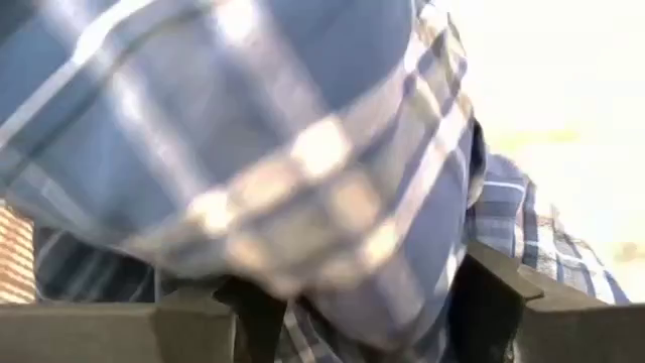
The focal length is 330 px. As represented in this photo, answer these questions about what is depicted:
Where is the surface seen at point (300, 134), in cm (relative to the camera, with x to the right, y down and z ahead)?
(-0.4, -0.8, 5.5)

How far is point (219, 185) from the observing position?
0.182 ft

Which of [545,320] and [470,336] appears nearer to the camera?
[545,320]

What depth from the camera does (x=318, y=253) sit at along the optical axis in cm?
6.1

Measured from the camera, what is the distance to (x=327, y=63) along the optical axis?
5.3 centimetres

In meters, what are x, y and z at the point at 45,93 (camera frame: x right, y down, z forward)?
(-0.046, -0.015, 0.053)

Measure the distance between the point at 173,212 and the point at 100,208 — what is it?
13mm

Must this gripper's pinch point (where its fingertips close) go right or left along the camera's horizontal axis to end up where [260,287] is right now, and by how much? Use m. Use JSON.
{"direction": "left", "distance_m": 0.024}

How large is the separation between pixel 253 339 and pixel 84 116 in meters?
0.05

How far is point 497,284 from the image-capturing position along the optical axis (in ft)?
0.22

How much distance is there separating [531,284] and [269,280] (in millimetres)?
52

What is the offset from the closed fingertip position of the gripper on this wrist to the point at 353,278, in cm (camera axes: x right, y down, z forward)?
(-0.5, 0.0, -4.6)

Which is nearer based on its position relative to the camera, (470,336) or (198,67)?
(198,67)

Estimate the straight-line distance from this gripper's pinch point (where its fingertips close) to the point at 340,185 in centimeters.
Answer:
5.6

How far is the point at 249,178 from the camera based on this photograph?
0.06 meters

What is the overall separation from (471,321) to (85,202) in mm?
84

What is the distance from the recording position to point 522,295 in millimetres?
60

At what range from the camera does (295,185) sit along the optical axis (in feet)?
0.18

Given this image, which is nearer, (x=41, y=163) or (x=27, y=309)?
(x=27, y=309)

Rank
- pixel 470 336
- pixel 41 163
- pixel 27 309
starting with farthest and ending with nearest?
pixel 470 336 → pixel 41 163 → pixel 27 309

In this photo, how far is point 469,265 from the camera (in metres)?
0.08

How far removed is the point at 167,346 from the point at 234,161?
0.03 m

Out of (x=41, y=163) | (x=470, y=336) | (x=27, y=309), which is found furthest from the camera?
(x=470, y=336)

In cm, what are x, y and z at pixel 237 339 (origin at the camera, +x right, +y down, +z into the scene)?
(-1.7, 2.9, 6.1)

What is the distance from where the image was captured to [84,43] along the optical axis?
51mm
